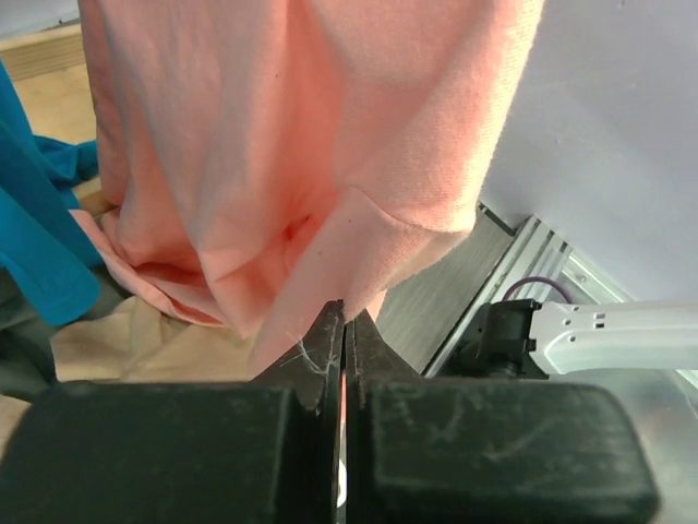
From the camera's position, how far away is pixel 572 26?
524 mm

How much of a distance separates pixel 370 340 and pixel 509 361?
1.271 feet

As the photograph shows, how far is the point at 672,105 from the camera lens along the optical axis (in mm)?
513

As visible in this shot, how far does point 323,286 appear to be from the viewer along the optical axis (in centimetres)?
14.0

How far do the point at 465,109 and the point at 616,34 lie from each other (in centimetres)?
55.8

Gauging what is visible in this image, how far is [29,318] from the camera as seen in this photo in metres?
0.358

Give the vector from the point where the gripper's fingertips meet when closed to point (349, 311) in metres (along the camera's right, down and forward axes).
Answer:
(0.002, -0.003, -0.021)

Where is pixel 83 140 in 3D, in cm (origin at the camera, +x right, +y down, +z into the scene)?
(-33.6, -15.6, 53.4)

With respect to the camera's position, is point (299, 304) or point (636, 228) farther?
point (636, 228)

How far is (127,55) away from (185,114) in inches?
1.46

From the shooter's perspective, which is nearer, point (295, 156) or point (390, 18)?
point (390, 18)

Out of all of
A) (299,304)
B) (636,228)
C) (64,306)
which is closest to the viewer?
(299,304)

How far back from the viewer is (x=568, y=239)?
0.721m

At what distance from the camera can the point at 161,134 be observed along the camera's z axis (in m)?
0.215

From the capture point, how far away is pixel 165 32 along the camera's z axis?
0.175 metres

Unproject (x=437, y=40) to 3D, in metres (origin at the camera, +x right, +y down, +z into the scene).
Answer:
(0.020, -0.051, 0.096)

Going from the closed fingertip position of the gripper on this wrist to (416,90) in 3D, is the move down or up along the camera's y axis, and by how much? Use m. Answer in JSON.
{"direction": "up", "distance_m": 0.060}

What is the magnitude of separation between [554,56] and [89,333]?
2.048 ft

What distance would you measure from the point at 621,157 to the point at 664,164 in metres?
0.052

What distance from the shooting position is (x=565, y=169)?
2.123 ft

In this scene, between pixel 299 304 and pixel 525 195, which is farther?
pixel 525 195

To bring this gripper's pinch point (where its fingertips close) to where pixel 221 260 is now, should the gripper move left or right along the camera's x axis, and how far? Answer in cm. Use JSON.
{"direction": "left", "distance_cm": 6.7}

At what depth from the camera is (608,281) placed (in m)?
0.714

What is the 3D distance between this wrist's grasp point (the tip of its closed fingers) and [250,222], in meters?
0.084

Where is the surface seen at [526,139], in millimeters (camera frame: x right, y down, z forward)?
(271, -191, 651)

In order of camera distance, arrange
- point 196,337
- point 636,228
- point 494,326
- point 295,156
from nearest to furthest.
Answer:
point 295,156 < point 196,337 < point 494,326 < point 636,228

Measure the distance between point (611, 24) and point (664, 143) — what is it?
0.545 feet
